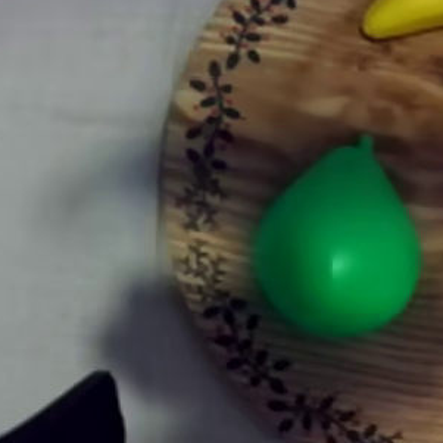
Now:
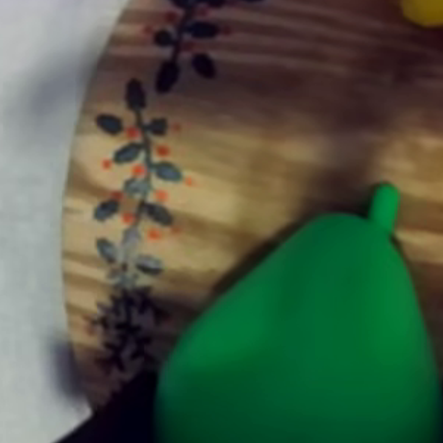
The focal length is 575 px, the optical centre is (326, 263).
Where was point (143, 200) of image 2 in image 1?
[217, 128]
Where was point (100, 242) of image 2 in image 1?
[189, 150]
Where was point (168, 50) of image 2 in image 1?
[233, 47]
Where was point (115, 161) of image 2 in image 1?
[201, 105]
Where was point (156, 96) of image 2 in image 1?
[226, 71]
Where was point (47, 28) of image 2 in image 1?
[154, 31]
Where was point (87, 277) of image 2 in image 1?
[179, 170]
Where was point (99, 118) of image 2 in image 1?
[191, 81]
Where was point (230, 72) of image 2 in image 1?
[268, 61]
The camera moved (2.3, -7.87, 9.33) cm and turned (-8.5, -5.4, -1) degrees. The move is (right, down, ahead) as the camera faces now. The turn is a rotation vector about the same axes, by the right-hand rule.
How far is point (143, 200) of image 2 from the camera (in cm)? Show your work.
Same point in image 1: (217, 128)
Lens distortion: too large to triangulate
Depth ≈ 14.1 cm
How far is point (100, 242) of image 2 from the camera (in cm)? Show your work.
Same point in image 1: (189, 150)
Lens distortion: too large to triangulate
Depth ≈ 14.0 cm
